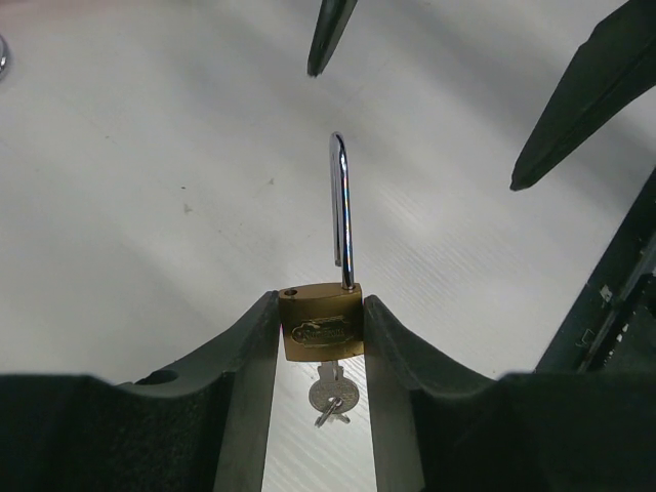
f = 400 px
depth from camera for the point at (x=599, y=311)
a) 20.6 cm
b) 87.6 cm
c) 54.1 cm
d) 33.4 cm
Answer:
d
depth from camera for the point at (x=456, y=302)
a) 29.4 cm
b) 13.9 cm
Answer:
a
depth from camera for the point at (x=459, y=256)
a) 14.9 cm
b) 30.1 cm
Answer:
b
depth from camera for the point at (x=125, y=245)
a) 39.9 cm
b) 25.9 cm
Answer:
b
